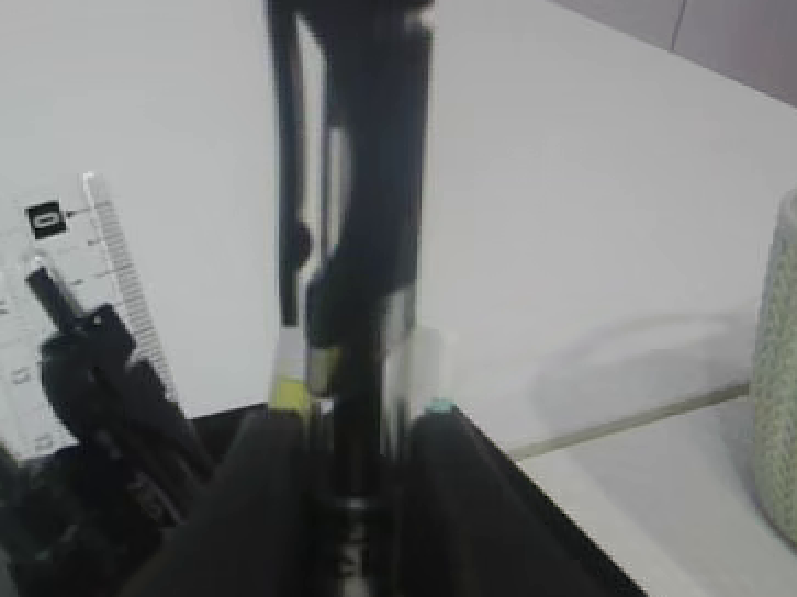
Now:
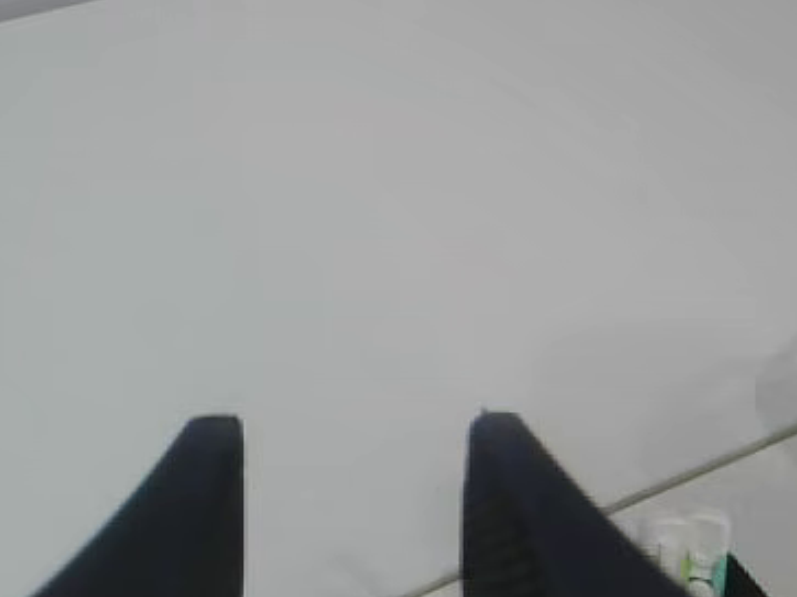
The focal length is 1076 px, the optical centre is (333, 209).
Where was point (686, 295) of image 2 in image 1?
[449, 284]
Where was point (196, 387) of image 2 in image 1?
out of view
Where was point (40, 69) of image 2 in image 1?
out of view
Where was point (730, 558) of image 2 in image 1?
[456, 409]
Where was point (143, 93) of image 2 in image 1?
out of view
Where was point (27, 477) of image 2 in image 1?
out of view
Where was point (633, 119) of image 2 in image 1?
hidden
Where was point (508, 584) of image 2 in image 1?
on the gripper
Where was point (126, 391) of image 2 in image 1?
out of view
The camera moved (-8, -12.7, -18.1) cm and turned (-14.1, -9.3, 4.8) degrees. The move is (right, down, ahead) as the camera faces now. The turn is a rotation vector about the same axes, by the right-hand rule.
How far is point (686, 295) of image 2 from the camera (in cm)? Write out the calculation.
Match in image 1: (449, 284)
Lens distortion: small
Without the rotation = (449, 284) rotated by (14.1, 9.3, -4.8) degrees = (629, -3)
Shift in y = -3 − 295 = -298 px
Pixels from centre = -3 − 209 = -212 px
Depth = (focal length × move down − pixels from centre × move ahead) ÷ shift = (1076 × (-12.7) − (-212) × (-18.1)) ÷ (-298) = (-13665.2 − 3837.2) ÷ (-298) = -17502.4 ÷ (-298) = 58.7 cm
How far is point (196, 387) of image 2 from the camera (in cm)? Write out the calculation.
Match in image 1: out of view, so can't triangulate
Estimated depth ≈ 55.0 cm
